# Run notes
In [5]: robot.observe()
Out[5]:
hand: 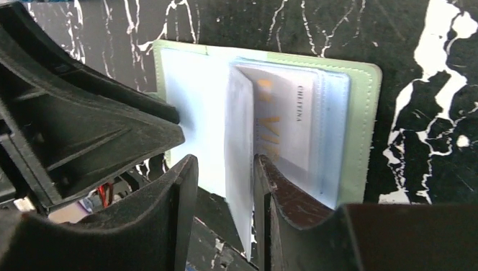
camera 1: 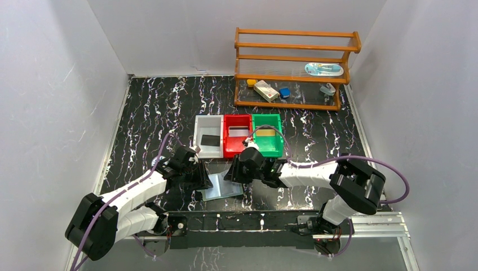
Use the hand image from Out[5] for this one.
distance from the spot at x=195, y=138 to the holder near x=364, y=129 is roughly 118 mm
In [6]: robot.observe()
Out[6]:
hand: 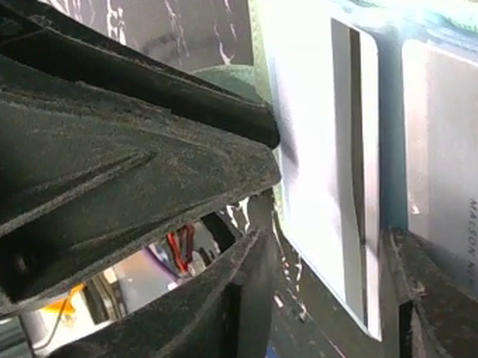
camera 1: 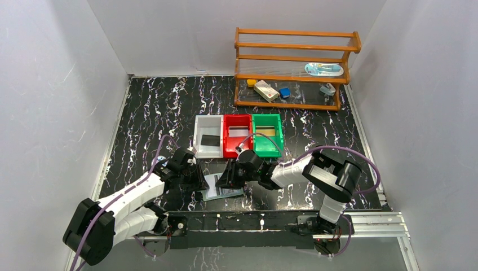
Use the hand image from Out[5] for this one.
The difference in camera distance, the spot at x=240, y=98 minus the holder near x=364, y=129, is 37 mm.
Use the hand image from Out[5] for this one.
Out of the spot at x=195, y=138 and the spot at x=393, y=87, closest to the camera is the spot at x=393, y=87.
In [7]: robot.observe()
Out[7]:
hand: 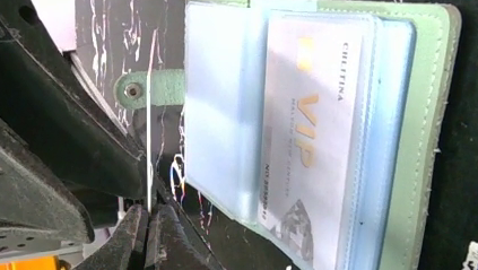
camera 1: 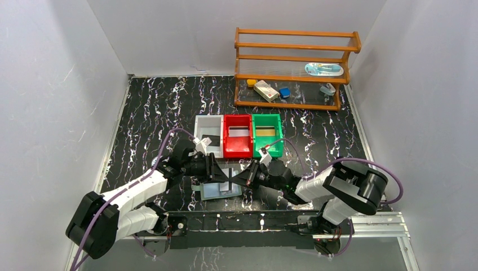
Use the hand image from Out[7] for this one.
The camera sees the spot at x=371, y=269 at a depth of 158 mm.
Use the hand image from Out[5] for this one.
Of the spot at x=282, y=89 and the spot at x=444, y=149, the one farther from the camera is the spot at x=282, y=89.
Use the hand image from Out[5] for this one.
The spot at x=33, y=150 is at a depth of 154 mm.
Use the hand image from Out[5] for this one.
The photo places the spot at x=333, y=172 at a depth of 154 mm.
